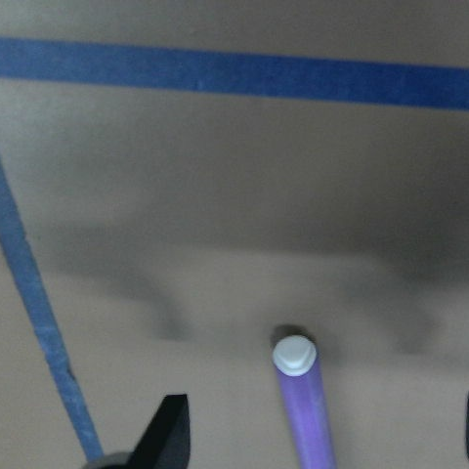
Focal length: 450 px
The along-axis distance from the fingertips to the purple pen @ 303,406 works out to 0.008 m.
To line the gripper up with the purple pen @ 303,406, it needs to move 0.009 m to the left.
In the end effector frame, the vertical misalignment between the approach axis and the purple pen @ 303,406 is 0.007 m down.
